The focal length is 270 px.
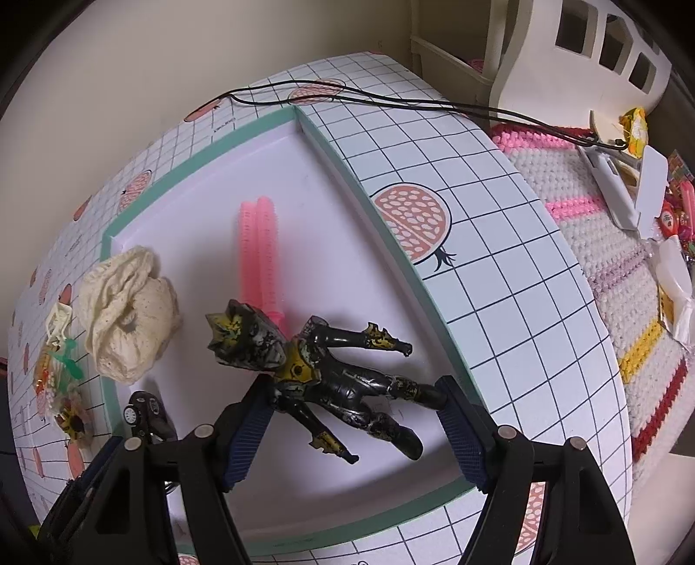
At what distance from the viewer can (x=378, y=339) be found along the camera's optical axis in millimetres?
110

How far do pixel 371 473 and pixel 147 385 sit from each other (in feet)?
0.570

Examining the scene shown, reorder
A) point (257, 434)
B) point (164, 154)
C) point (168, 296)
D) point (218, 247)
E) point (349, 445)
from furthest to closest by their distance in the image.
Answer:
point (164, 154) → point (218, 247) → point (168, 296) → point (349, 445) → point (257, 434)

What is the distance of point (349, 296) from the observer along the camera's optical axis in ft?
0.509

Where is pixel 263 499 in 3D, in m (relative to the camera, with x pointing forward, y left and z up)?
(0.127, 0.055, -0.119)

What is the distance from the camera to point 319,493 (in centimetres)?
12.6

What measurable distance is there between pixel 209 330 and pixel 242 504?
0.119 m

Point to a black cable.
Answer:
[391, 101]

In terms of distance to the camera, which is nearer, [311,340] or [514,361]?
[311,340]

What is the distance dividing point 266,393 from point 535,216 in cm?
20.7

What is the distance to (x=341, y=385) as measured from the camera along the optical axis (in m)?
0.096

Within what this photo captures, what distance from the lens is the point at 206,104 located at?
265 mm

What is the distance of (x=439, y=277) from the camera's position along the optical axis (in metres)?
0.154

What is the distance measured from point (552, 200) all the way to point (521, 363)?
0.147 metres

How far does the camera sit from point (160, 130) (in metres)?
0.269

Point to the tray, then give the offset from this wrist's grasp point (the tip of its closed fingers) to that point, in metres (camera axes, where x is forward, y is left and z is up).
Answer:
(243, 134), offset (0.058, 0.097, 0.188)

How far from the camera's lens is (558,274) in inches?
5.67

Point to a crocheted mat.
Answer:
[608, 243]

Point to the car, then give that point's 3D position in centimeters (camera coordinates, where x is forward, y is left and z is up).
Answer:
(143, 412), at (12.1, 13.1, -6.7)

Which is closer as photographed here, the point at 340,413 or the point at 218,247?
the point at 340,413

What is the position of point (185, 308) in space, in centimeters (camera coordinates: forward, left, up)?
(16.8, 12.1, -0.1)
